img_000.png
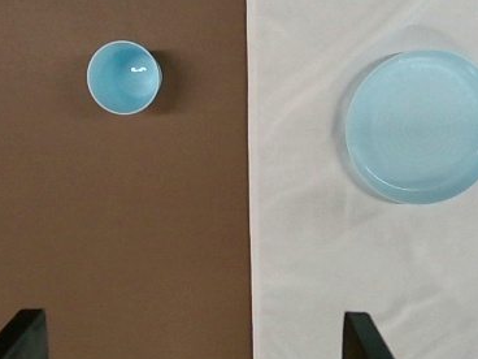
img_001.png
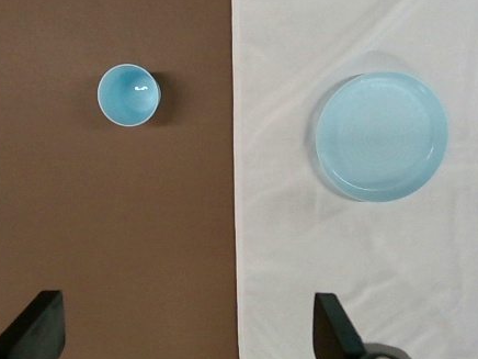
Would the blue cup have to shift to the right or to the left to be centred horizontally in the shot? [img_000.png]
Right.
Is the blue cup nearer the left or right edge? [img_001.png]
Left.
